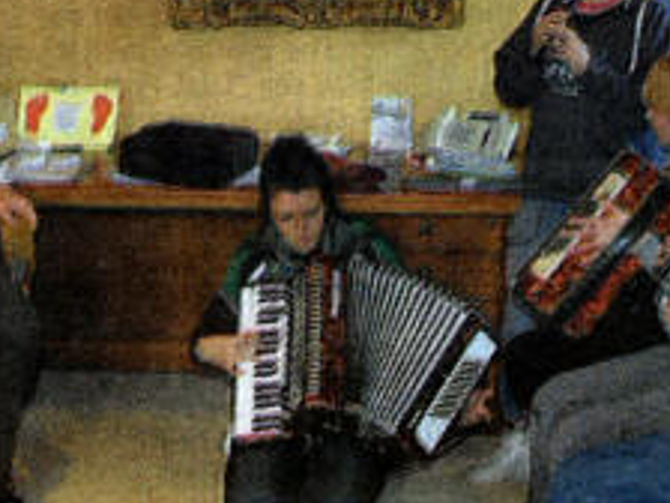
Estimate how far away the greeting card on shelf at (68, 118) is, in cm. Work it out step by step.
Opposite edges: (16, 117), (118, 118)
True size ≈ 33.2 cm
Size in pixels = sqrt((118 - 16)^2 + (118 - 117)^2) = 102 px
Focal length ≈ 1150 px
Depth = focal length * true size / size in pixels = 1150 * 33.2 / 102 = 374.3 cm
